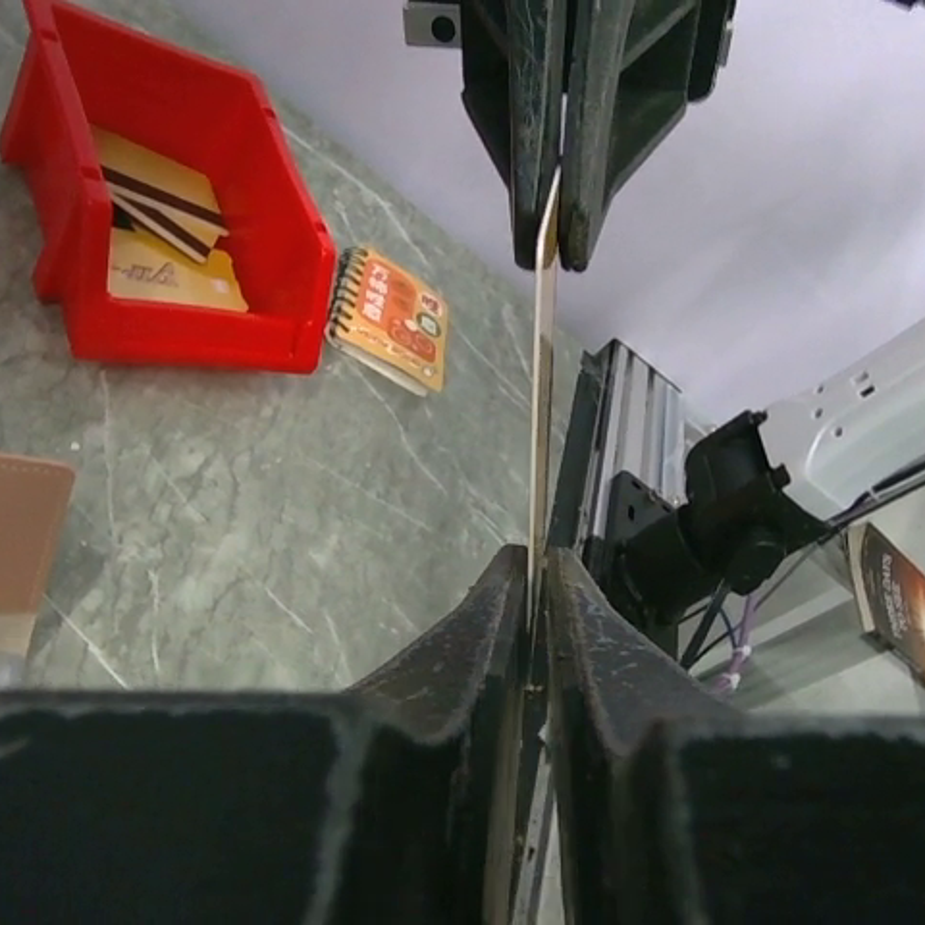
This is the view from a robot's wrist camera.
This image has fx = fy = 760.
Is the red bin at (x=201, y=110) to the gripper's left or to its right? I'd say left.
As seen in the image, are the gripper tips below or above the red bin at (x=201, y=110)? In the image, the gripper tips are below the red bin at (x=201, y=110).
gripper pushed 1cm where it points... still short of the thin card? yes
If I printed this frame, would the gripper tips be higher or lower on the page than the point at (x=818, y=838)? In the frame, the gripper tips appear higher than the point at (x=818, y=838).
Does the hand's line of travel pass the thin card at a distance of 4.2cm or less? no
